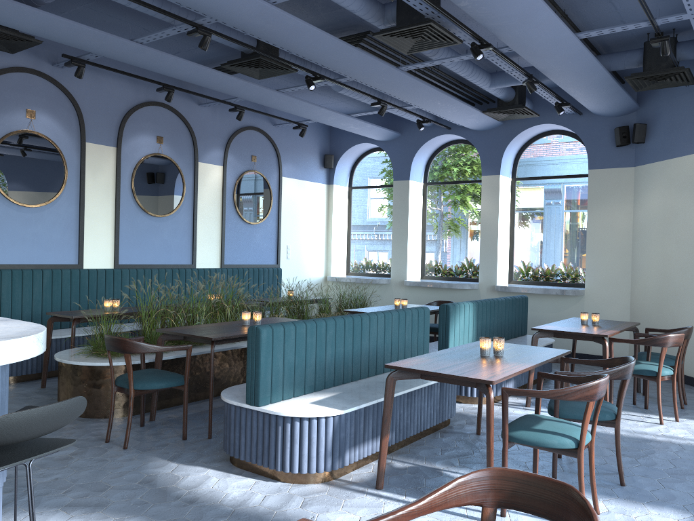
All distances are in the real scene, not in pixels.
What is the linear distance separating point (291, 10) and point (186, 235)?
12.0ft

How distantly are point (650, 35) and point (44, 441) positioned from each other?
7.06m

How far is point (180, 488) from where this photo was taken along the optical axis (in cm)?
356

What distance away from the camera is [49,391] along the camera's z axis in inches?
230

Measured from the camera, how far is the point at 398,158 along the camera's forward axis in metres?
10.2

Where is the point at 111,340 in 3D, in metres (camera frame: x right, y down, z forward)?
(-1.67, 0.56, 4.26)

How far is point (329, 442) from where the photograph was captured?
3676 mm

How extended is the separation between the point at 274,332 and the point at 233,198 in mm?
5726

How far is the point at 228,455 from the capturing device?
13.6ft

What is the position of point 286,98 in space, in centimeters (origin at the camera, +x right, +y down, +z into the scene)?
(-80, -213, 790)

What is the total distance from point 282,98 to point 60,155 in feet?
9.14

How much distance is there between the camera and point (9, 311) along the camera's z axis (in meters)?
6.53

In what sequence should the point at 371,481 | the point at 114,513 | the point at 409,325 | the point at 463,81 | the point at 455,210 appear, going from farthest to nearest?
the point at 455,210
the point at 463,81
the point at 409,325
the point at 371,481
the point at 114,513

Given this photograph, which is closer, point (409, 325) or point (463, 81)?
point (409, 325)

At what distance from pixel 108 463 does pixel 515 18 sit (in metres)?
4.55

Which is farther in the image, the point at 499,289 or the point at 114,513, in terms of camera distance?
the point at 499,289

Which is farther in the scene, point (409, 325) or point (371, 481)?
point (409, 325)

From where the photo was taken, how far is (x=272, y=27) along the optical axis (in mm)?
5294

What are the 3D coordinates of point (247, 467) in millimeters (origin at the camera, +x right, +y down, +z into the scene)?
(-640, 1335, 3875)

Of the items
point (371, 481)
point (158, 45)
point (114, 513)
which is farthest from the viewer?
point (158, 45)

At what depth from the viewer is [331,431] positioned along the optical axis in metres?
3.68

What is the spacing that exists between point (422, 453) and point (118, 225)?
5.11 meters

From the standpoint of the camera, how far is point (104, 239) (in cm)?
750
